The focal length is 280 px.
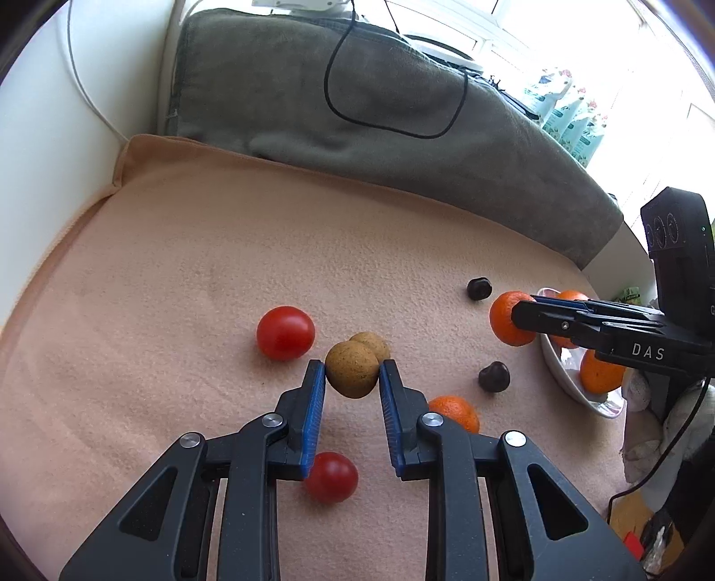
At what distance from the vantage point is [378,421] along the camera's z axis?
14.6 centimetres

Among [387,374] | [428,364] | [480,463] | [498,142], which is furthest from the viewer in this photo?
[498,142]

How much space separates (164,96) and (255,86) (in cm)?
12.2

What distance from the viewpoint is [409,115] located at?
10.19 inches

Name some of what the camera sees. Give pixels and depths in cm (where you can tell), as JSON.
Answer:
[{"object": "tan longan", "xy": [351, 376], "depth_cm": 11.6}, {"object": "bowl", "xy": [577, 385]}]

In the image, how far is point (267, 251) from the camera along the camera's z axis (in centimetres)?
20.9

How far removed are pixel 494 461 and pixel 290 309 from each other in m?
0.125

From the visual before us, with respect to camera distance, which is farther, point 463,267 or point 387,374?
point 463,267

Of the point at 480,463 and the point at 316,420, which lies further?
the point at 316,420

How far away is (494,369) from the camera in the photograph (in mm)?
176

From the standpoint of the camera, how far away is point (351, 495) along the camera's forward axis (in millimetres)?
113

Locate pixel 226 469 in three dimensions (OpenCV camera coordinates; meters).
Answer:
(-0.037, 0.051, 0.064)

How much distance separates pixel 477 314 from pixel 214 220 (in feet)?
0.834

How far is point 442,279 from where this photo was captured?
25.9 cm

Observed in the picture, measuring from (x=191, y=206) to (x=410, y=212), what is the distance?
0.250m

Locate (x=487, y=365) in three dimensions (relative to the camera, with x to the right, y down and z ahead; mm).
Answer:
(111, 56, 203)

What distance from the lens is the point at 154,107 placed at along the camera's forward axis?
0.681 feet

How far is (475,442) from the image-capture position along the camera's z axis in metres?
0.071
